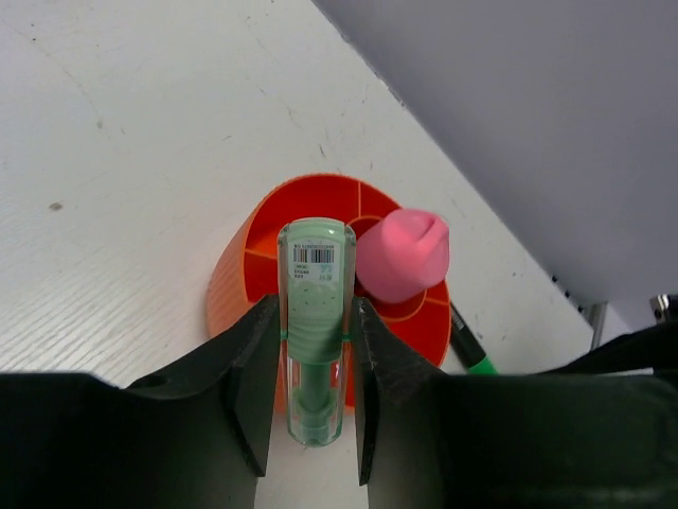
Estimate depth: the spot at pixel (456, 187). 51.2 cm.
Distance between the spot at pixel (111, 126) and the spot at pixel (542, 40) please 44.2 cm.
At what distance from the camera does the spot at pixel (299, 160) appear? 39.1 cm.
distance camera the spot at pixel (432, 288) 29.3 cm.
